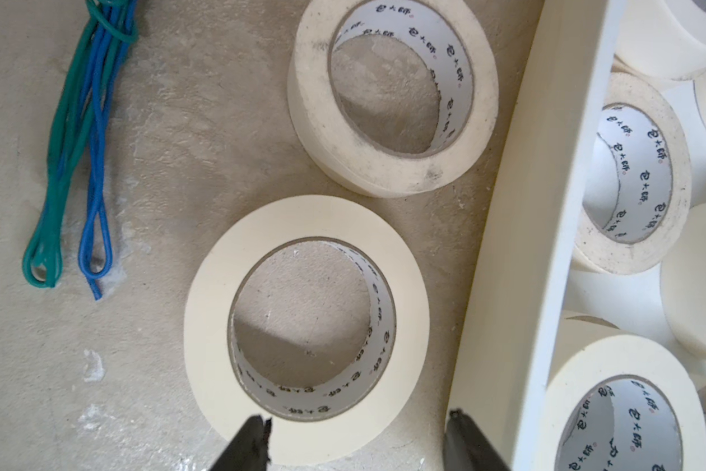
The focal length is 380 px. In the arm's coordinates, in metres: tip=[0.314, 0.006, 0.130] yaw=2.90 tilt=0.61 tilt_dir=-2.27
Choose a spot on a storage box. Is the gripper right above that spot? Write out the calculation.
Storage box: at (540, 221)
Where the gripper would land: (298, 337)
Gap right in the image ≈ 0.094 m
Gap up in the image ≈ 0.056 m
Image right, in the arm's axes = (cos(yaw), sin(yaw)) = (cos(2.90), sin(2.90)) = (-0.971, 0.239)
Image up, in the arm's axes = (-sin(yaw), cos(yaw)) = (-0.239, -0.971)
Move = gap right × image right + gap up × image up = 0.094 × (-0.971, 0.239) + 0.056 × (-0.239, -0.971) = (-0.105, -0.032) m
Goal = tip + move = (0.314, 0.006) + (-0.105, -0.032) = (0.209, -0.026) m
Distance to move = √((-0.105)² + (-0.032)²) = 0.110 m
Lined up (within 0.02 m)? 0.110 ≥ 0.02, so no
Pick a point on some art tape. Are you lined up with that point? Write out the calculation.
Art tape: at (691, 290)
Where the gripper would land: (298, 337)
Gap right in the image ≈ 0.271 m
Gap up in the image ≈ 0.019 m
Image right, in the arm's axes = (cos(yaw), sin(yaw)) = (cos(2.90), sin(2.90)) = (-0.971, 0.239)
Image up, in the arm's axes = (-sin(yaw), cos(yaw)) = (-0.239, -0.971)
Move = gap right × image right + gap up × image up = 0.271 × (-0.971, 0.239) + 0.019 × (-0.239, -0.971) = (-0.268, 0.046) m
Goal = tip + move = (0.314, 0.006) + (-0.268, 0.046) = (0.046, 0.052) m
Distance to move = √((-0.268)² + 0.046²) = 0.272 m
Lined up (within 0.02 m)? 0.272 ≥ 0.02, so no
